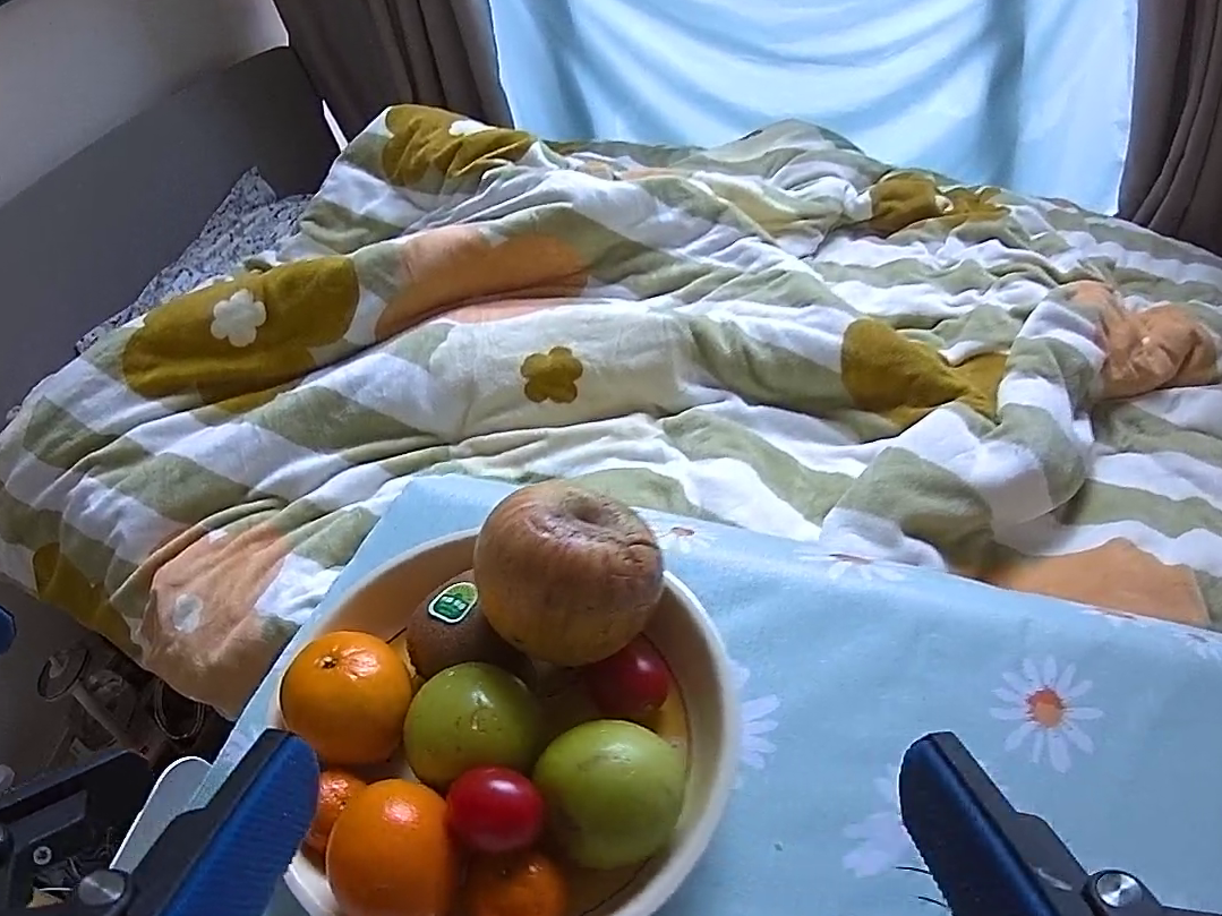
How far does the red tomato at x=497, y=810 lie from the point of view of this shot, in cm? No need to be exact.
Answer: 21cm
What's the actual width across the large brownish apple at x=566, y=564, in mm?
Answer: 70mm
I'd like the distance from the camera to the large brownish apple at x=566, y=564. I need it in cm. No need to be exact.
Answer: 24cm
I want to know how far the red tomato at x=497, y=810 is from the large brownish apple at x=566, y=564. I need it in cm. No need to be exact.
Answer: 9cm
